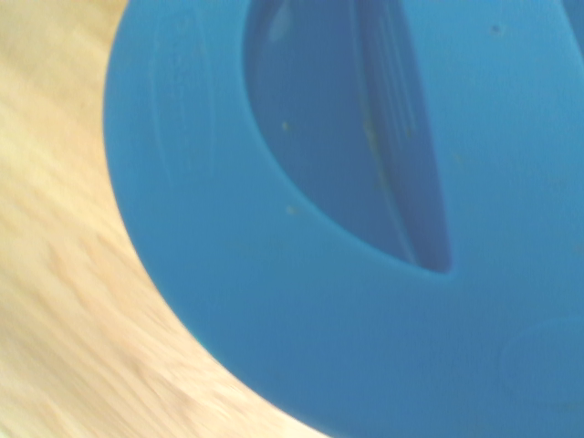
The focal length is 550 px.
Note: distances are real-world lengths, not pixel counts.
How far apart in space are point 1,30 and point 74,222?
0.481 ft

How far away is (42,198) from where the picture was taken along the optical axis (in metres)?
0.40

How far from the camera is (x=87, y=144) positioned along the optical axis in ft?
1.31

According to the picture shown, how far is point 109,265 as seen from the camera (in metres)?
0.40

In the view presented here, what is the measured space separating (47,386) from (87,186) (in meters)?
0.14

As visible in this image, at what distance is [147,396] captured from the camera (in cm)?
39.1

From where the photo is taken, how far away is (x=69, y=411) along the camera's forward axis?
387 mm

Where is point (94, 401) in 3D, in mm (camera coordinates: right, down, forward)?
(-138, 131, 389)

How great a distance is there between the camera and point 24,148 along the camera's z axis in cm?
39.6

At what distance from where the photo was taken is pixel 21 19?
1.311ft

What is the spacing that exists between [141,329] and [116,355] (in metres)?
0.03

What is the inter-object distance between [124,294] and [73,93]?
14.9cm

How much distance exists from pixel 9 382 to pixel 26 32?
9.74 inches

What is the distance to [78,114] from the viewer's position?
401 millimetres

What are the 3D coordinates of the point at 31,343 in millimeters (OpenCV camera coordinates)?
(-182, 91, 390)

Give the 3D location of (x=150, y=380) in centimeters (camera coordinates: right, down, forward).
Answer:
(-10.1, 11.8, 39.2)

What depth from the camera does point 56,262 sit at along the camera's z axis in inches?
15.52

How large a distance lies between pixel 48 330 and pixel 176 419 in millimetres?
109
